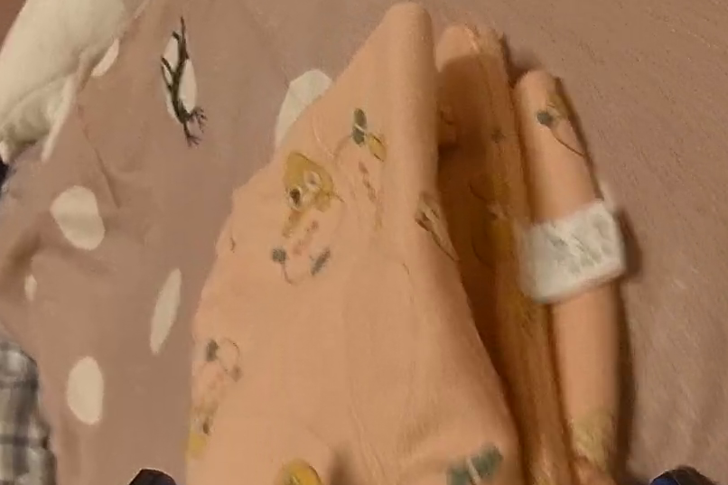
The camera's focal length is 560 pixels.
[request] How much jaw opening does the white label @ 575,247 require, in m? Reply in plain English.
[reply] Width-wise, the white label @ 575,247 comes in at 0.025 meters.
[request] For this image, determine the depth of the white label @ 575,247. I need it in m. Reply in plain English.
[reply] Measured from the camera, the white label @ 575,247 is 0.124 meters away.
